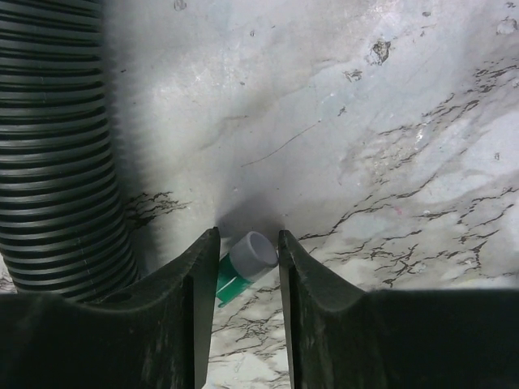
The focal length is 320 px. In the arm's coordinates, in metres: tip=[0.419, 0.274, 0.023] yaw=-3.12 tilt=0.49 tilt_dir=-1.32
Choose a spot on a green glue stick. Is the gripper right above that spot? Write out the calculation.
Green glue stick: pixel (251, 258)
Spot straight below the gripper: (249, 238)
Error right in the image ≈ 0.003 m
Error up in the image ≈ -0.003 m
Image right, in the arm's axes = (cos(yaw), sin(yaw)) = (cos(-3.12), sin(-3.12)) = (-1.000, -0.022)
Image up, in the arm's axes = (-sin(yaw), cos(yaw)) = (0.022, -1.000)
Move = error right * image right + error up * image up = 0.003 * (-1.000, -0.022) + (-0.003) * (0.022, -1.000) = (-0.003, 0.003) m
New position = tip + move = (0.419, 0.274) + (-0.003, 0.003) = (0.416, 0.277) m
Distance to move = sqrt((-0.003)^2 + 0.003^2) = 0.004 m
Lined up (within 0.02 m)? 0.004 < 0.02, so yes
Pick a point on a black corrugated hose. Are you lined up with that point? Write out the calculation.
Black corrugated hose: pixel (66, 241)
Spot straight below the gripper: (249, 238)
Error right in the image ≈ -0.062 m
Error up in the image ≈ 0.017 m
Image right, in the arm's axes = (cos(yaw), sin(yaw)) = (cos(-3.12), sin(-3.12)) = (-1.000, -0.022)
Image up, in the arm's axes = (-sin(yaw), cos(yaw)) = (0.022, -1.000)
Move = error right * image right + error up * image up = -0.062 * (-1.000, -0.022) + 0.017 * (0.022, -1.000) = (0.062, -0.016) m
New position = tip + move = (0.419, 0.274) + (0.062, -0.016) = (0.481, 0.258) m
Distance to move = sqrt(0.062^2 + (-0.016)^2) = 0.064 m
Lined up (within 0.02 m)? 0.064 >= 0.02, so no
